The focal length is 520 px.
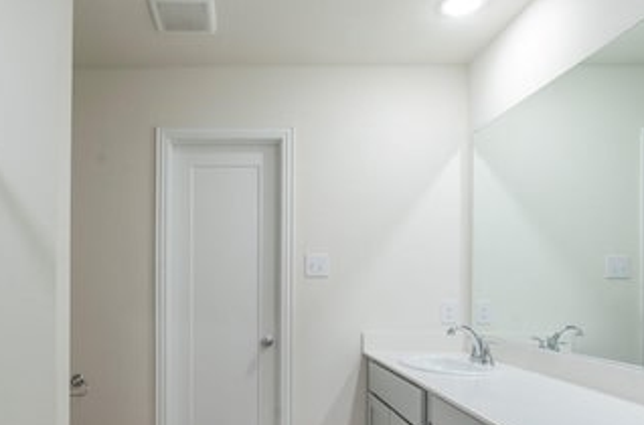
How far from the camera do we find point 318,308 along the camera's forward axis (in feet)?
9.18

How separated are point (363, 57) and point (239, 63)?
25.7 inches

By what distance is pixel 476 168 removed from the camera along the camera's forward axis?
9.64ft

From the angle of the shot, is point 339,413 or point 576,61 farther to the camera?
point 339,413

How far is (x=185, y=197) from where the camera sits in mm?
2902

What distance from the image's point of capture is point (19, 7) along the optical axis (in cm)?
181

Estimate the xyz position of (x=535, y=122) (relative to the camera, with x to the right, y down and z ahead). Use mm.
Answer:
(862, -345, 2431)

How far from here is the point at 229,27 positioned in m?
2.55

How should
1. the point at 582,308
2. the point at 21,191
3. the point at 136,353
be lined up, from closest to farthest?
1. the point at 21,191
2. the point at 582,308
3. the point at 136,353

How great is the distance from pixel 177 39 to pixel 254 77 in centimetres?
48

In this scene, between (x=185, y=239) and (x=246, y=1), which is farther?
(x=185, y=239)

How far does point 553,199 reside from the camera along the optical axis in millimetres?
2276

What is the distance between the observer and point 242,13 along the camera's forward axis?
2.45 m

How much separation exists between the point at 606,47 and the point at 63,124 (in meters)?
1.85

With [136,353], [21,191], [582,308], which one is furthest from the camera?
[136,353]

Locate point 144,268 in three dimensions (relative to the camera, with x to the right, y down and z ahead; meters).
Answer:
(-0.98, 0.31, 2.71)

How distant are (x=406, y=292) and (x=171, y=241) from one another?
51.7 inches

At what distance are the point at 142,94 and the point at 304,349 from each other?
5.40 feet

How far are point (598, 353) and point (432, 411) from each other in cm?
61

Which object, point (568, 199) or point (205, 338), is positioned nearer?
point (568, 199)

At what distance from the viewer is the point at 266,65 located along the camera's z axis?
9.74ft

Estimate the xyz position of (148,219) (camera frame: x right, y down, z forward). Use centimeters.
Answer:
(-96, 5, 276)

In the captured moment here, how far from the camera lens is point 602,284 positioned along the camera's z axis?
76.5 inches
